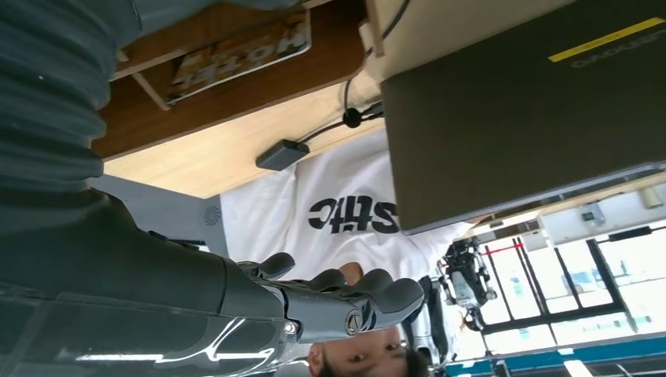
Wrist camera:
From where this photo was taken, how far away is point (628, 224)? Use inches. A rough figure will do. From where the picture was taken, point (628, 224) is about 98 in away.
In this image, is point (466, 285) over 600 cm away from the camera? no
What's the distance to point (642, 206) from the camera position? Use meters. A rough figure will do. The distance between the lens and point (642, 206) is 2.47 m.
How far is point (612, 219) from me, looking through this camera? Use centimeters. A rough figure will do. From the lens, point (612, 219) is about 253 cm away.
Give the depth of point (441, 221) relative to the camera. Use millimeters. Point (441, 221) appears at a camera distance of 218 mm.
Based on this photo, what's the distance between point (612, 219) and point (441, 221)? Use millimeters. The estimated distance from point (441, 221) to point (612, 219) is 3101 mm.
